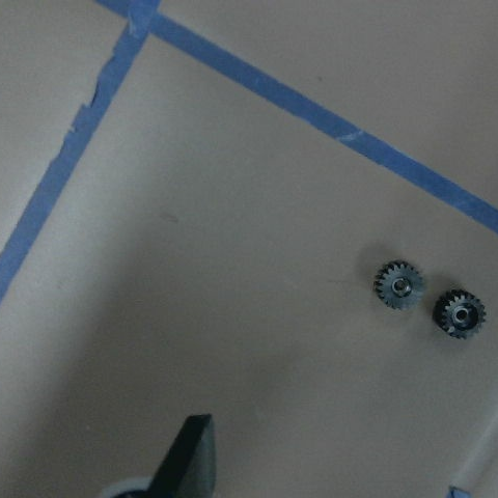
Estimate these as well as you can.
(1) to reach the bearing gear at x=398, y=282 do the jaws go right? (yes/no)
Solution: Yes.
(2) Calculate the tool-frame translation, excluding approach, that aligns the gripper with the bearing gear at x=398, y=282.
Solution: Right by 24mm, up by 35mm.
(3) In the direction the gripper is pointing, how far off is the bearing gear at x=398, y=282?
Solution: Approximately 68mm.
